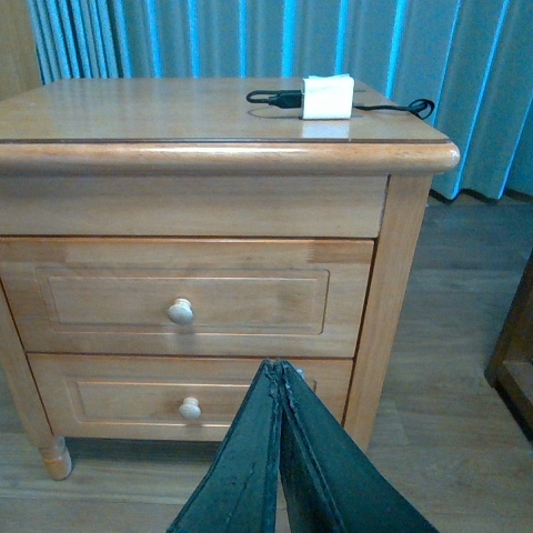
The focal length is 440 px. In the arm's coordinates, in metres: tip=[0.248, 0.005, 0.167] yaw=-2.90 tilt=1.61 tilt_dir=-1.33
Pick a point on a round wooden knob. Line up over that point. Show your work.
Round wooden knob: pixel (181, 312)
Where the gripper would land: below the image
Gap right in the image ≈ -0.063 m
Gap up in the image ≈ 0.289 m
Image right, in the arm's axes = (cos(yaw), sin(yaw)) = (cos(-2.90), sin(-2.90)) = (-0.971, -0.239)
Image up, in the arm's axes = (-sin(yaw), cos(yaw)) = (0.239, -0.971)
Move = gap right × image right + gap up × image up = -0.063 × (-0.971, -0.239) + 0.289 × (0.239, -0.971) = (0.130, -0.266) m
Target = tip + move = (0.248, 0.005) + (0.130, -0.266) = (0.378, -0.261) m
Length of the move = √(0.130² + (-0.266)²) = 0.296 m
Lined up before the move (within 0.02 m)? 0.296 ≥ 0.02, so no
